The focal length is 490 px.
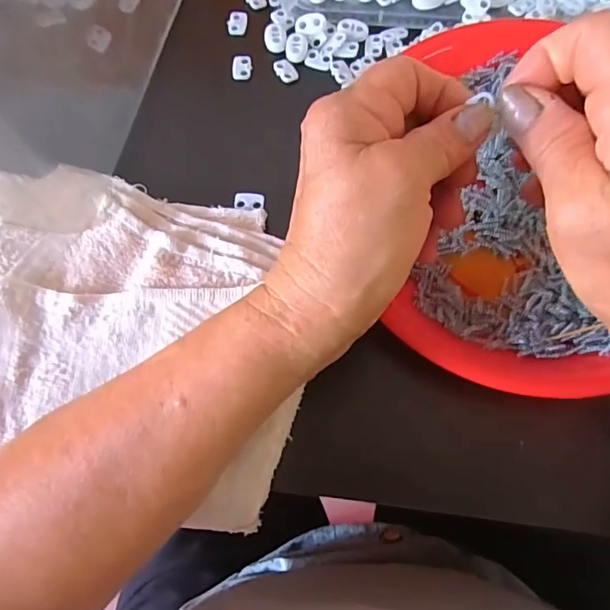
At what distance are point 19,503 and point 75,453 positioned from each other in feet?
0.09

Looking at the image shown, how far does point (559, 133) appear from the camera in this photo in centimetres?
18.7

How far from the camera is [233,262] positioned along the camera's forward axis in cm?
27.7

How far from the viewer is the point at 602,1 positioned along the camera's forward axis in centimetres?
34.0

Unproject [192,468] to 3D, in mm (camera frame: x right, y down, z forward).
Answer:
(-47, 68, 203)

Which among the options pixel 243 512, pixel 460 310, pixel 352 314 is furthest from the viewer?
pixel 460 310

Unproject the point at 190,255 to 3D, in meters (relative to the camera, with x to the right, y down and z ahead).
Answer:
(-0.064, -0.028, 0.278)

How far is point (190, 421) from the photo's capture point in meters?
0.20

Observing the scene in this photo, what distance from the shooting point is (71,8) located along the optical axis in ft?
1.15

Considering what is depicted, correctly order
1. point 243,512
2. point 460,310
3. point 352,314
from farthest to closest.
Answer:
1. point 460,310
2. point 243,512
3. point 352,314

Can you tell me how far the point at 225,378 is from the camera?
0.631 feet

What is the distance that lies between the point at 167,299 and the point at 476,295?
0.573ft

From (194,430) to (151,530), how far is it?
0.163 feet

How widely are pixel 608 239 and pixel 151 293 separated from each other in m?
0.21

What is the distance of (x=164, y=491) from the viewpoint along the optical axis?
201mm

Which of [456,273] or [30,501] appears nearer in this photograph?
[30,501]

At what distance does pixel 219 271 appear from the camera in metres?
0.28

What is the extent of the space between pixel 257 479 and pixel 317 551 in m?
0.17

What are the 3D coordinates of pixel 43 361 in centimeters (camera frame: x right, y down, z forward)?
(-13.9, 3.0, 26.1)

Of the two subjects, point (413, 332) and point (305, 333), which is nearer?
point (305, 333)

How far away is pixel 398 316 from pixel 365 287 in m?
0.09

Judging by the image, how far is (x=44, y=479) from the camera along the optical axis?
0.19 meters

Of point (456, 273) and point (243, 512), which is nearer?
point (243, 512)
